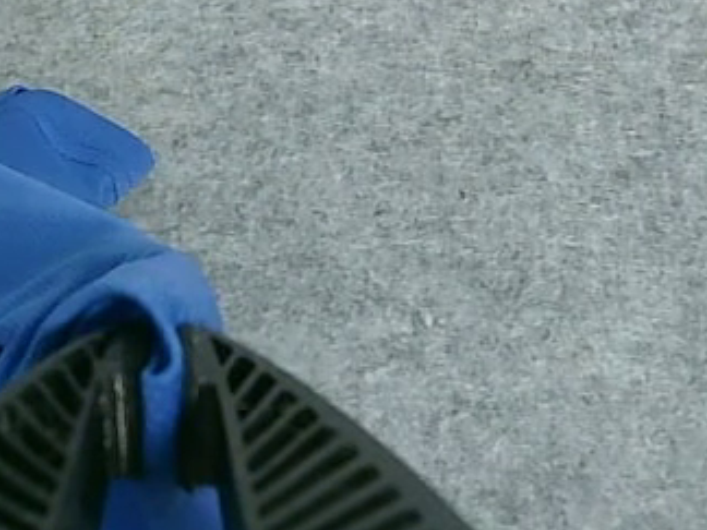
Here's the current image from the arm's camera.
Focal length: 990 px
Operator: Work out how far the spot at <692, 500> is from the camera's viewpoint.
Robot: 28.4 centimeters.
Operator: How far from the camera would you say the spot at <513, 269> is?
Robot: Approximately 30.7 centimeters.
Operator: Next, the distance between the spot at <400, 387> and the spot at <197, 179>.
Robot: I'd say 9.0 centimeters.
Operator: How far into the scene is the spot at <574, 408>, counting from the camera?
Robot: I'd estimate 29.1 centimeters.
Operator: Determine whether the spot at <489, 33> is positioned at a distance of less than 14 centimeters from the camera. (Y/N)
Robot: N
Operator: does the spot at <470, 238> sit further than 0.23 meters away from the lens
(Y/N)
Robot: Y
